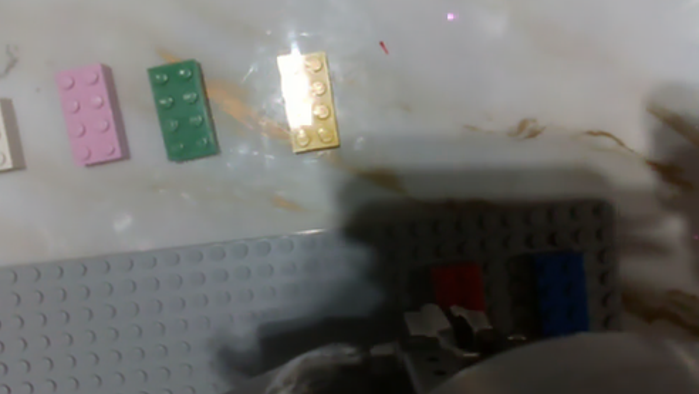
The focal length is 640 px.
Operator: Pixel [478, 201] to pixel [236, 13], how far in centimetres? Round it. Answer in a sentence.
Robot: I'd say 11 cm.
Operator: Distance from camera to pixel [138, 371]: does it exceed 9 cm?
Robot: Yes.
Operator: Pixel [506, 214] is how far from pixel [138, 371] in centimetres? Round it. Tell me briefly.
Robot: Close to 14 cm.
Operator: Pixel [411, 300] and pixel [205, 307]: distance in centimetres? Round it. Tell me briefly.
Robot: Roughly 7 cm.
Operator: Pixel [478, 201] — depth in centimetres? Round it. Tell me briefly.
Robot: 23 cm.
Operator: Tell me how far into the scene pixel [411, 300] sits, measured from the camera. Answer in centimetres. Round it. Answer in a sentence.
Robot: That's 23 cm.
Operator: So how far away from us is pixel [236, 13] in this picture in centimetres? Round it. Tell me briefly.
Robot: 22 cm from the camera.
